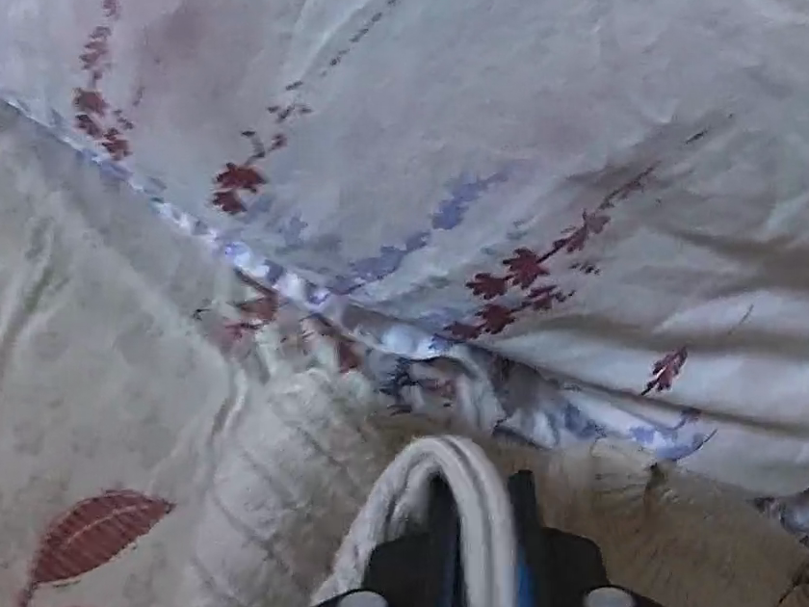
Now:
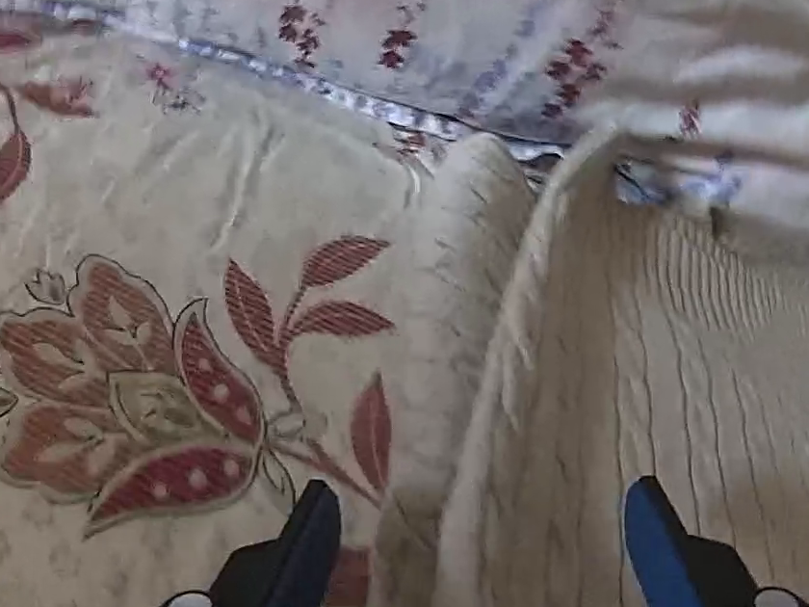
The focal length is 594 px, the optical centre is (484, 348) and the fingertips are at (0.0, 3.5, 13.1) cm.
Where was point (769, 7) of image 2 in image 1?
out of view
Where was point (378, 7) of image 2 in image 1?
[212, 123]
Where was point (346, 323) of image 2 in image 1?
out of view
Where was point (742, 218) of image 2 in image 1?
[687, 475]
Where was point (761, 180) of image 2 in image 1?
[728, 442]
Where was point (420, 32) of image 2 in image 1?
[273, 176]
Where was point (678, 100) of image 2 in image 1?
[658, 348]
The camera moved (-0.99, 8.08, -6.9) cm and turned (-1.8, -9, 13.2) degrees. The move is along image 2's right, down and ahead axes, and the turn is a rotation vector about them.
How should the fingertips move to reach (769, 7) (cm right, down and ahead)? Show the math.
Same point in image 1: out of view, so can't triangulate
Depth ~ 18.1 cm
Right of the camera ~ 10.9 cm
Down from the camera ~ -13.1 cm
From the fingertips = (right, down, depth) - fingertips = (10.9, -13.1, 18.1) - (0.0, 3.5, 13.1) = (10.9, -16.6, 5.0) cm
Would the fingertips close on that exact spot? no
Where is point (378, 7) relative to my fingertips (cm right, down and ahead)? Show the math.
Same point in image 1: (212, 123)
Lens distortion: too large to triangulate
Depth ~ 17.7 cm
Right of the camera ~ -3.6 cm
Down from the camera ~ -11.7 cm
From the fingertips = (right, down, depth) - fingertips = (-3.6, -11.7, 17.7) - (0.0, 3.5, 13.1) = (-3.6, -15.2, 4.6) cm
Would the fingertips close on that exact spot? no
